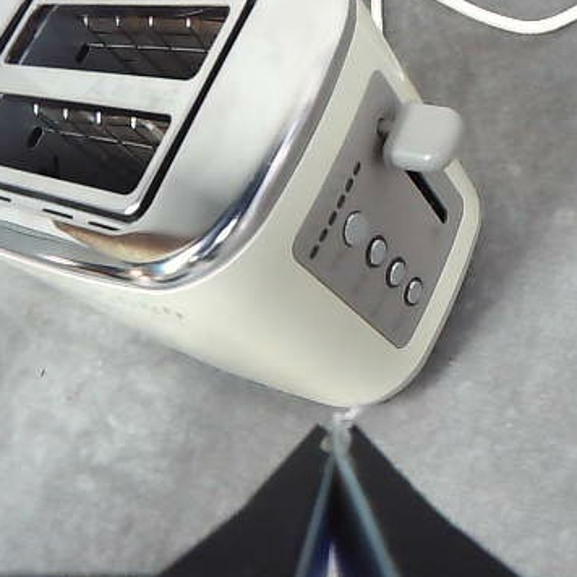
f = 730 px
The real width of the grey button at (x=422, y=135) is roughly 2.9 centimetres.
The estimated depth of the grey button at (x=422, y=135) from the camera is 28.7 centimetres.
